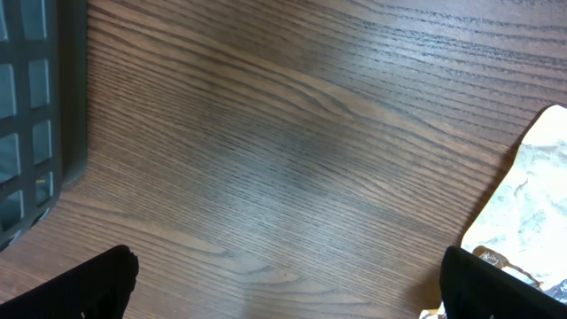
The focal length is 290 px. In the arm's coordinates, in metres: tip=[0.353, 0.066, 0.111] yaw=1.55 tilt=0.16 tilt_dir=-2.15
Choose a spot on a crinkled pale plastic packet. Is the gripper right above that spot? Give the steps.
Crinkled pale plastic packet: at (516, 233)
Going straight down, the gripper lands at: (305, 149)
Offset right in the picture ~ 0.146 m
Offset up in the picture ~ -0.048 m
Picture right, in the arm's axes = (cos(yaw), sin(yaw)) = (cos(1.55), sin(1.55)) = (0.021, 1.000)
Picture up, in the arm's axes = (-sin(yaw), cos(yaw)) = (-1.000, 0.021)
Move = offset right * picture right + offset up * picture up = 0.146 * (0.021, 1.000) + (-0.048) * (-1.000, 0.021) = (0.051, 0.145) m
Target = tip + move = (0.353, 0.066) + (0.051, 0.145) = (0.404, 0.211) m
Distance to move = sqrt(0.051**2 + 0.145**2) = 0.154 m
Lined up (within 0.02 m)? 0.154 >= 0.02, so no
